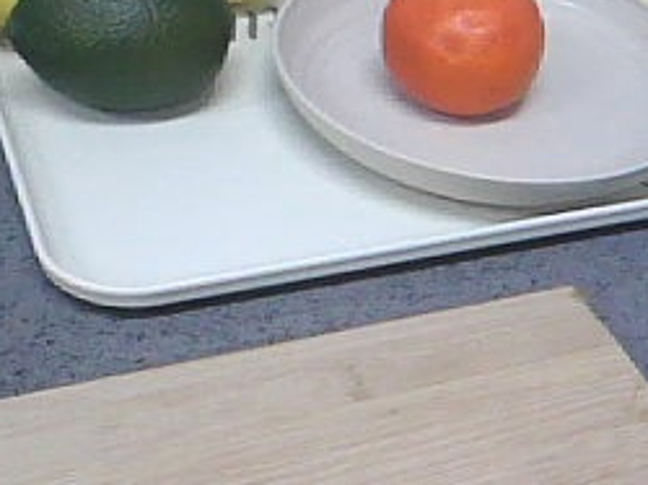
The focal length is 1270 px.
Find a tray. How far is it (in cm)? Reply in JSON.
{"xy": [216, 198], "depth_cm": 50.4}
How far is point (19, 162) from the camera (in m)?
0.503
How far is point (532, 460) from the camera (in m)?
0.407
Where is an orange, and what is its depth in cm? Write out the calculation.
Location: (465, 35)
Endpoints: (382, 36), (543, 36)
Apparent size = 543 - 382 = 161 px
Actual size ~ 6.9 cm
Depth = focal length * actual size / apparent size = 1270 * 6.9 / 161 = 54.4 cm
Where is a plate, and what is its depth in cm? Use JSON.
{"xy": [613, 107], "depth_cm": 59.7}
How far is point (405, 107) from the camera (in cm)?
57.1
